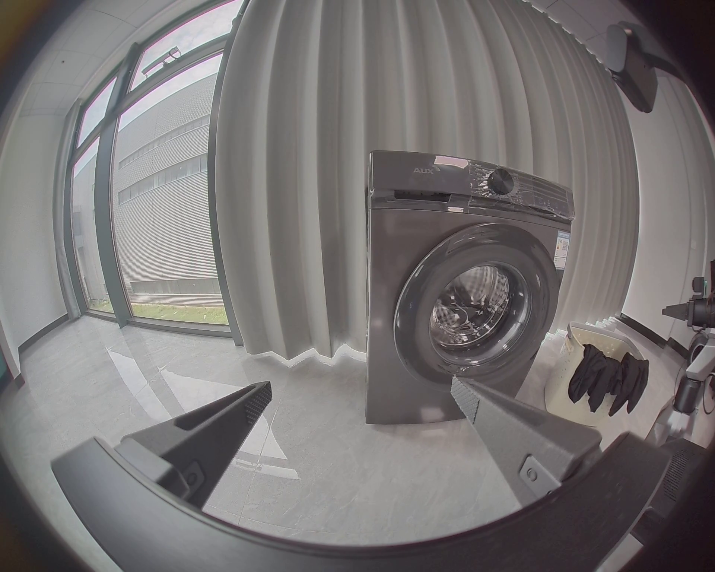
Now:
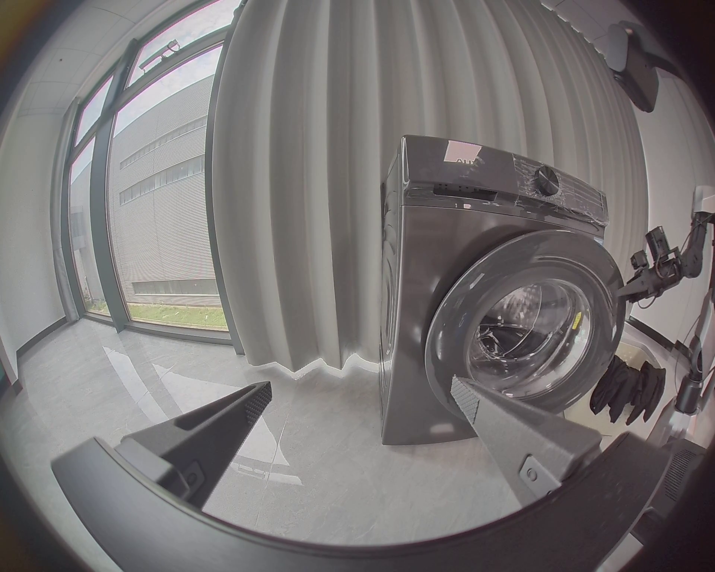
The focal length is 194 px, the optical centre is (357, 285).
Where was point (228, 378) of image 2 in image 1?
[227, 367]
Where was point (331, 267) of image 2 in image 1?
[321, 262]
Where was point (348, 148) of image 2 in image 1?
[336, 155]
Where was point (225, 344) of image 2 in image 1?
[225, 337]
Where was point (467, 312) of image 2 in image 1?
[426, 296]
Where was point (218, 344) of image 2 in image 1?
[218, 337]
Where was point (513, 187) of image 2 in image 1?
[466, 188]
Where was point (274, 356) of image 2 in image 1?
[270, 345]
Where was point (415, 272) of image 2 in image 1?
[382, 263]
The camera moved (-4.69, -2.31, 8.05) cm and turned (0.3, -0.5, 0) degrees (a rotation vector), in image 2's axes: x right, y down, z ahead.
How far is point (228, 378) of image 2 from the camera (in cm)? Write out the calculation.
In image 1: (227, 367)
Lens distortion: too large to triangulate
Depth ≈ 80.8 cm
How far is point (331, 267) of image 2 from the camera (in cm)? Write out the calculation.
In image 1: (321, 262)
Lens distortion: small
With the camera's turn undone = (321, 262) rotated by (-0.3, 0.5, 0) degrees = (323, 263)
Disparity in x = 323 - 331 = -8 px, too small to triangulate
Depth ≈ 71.1 cm
